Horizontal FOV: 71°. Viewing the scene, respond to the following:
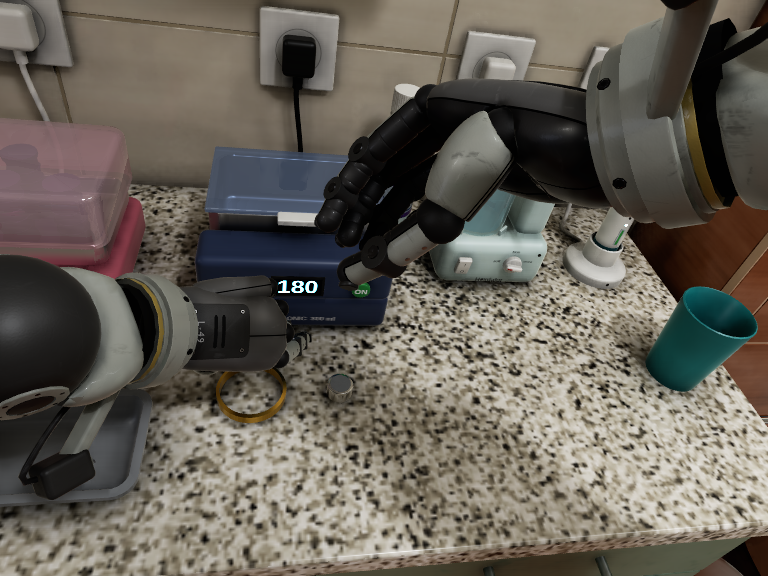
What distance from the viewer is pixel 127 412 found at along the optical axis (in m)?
0.45

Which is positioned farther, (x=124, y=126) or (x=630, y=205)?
(x=124, y=126)

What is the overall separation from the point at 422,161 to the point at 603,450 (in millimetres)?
379

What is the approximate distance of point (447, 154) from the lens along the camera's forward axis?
0.639 ft

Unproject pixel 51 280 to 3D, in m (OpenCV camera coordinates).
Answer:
(-0.146, -0.003, 0.237)

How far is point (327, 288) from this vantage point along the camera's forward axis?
518 mm

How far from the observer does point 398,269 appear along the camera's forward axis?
220 mm

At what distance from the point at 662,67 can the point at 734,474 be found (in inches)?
20.39

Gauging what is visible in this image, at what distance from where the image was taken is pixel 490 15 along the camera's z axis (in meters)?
0.61

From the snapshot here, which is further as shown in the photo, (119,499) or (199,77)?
(199,77)

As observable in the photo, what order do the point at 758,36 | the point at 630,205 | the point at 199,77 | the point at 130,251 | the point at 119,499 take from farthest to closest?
the point at 199,77 > the point at 130,251 > the point at 119,499 > the point at 630,205 > the point at 758,36

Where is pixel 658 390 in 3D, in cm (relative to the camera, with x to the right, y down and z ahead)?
(29.2, 10.9, 57.5)

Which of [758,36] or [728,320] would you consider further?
[728,320]

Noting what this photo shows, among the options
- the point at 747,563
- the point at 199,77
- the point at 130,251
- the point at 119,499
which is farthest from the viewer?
the point at 747,563

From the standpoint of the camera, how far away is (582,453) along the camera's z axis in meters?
0.50

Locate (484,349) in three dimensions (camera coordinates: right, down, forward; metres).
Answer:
(0.108, 0.066, 0.579)

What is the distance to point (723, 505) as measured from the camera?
0.49 meters

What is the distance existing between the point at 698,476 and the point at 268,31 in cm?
62.0

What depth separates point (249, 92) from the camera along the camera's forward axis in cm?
63.4

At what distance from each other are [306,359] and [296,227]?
13.0 centimetres

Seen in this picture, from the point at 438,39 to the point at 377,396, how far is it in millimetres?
408

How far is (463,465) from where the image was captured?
47.5 cm

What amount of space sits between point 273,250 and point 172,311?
0.21 metres
